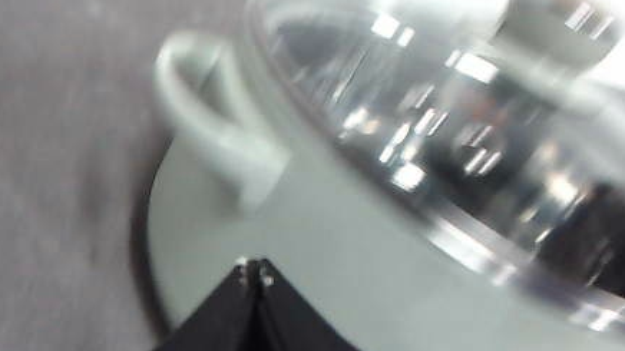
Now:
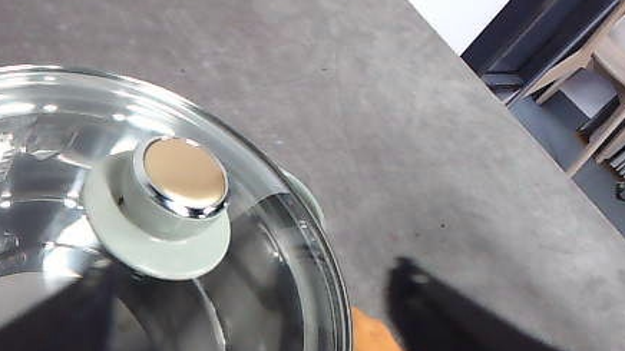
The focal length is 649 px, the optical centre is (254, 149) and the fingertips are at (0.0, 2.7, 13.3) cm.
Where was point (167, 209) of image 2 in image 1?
[560, 21]
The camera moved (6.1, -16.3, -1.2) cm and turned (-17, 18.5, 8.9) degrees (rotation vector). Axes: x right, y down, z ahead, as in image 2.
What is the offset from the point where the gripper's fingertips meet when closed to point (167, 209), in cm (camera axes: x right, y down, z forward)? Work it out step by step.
Match in image 1: (560, 21)
Lens distortion: small
Without the rotation = (560, 21) rotated by (17, -18.5, -8.9) degrees = (312, -209)
Shift in y = -209 - 209 = -418 px
Pixels from centre = -209 - 149 = -358 px
Depth = (focal length × move down - pixels from centre × move ahead) / shift = (649 × (-16.3) - (-358) × (-1.2)) / (-418) = (-10578.7 - 429.6) / (-418) = -11008.3 / (-418) = 26.3 cm
Right of the camera = (x - centre x) × depth / focal length = (167 - 254) × 26.3 / 649 = -3.5 cm
Down from the camera = (y - centre y) × depth / focal length = (209 - 149) × 26.3 / 649 = 2.4 cm
Offset = (right, down, depth) - fingertips = (-3.5, 2.4, 26.3) - (0.0, 2.7, 13.3) = (-3.5, -0.3, 13.0) cm
Between the fingers? no
